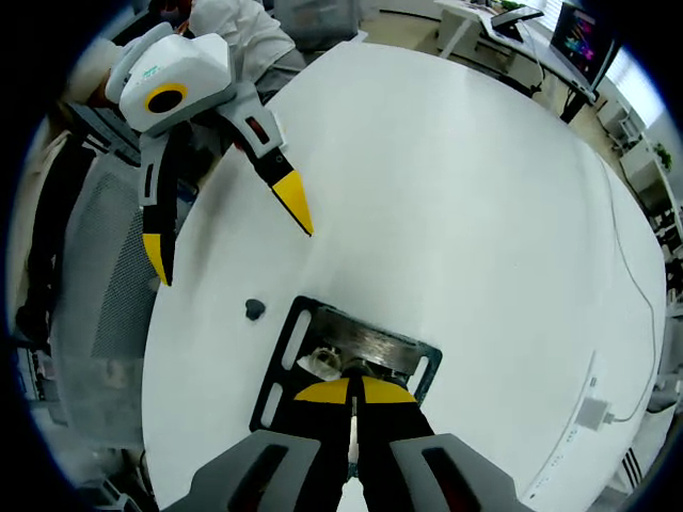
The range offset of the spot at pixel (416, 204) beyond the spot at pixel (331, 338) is 6 cm.
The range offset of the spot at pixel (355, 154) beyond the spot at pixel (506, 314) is 4 cm.
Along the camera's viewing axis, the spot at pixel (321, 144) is 22 cm out.
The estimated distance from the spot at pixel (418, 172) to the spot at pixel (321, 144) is 11 cm.
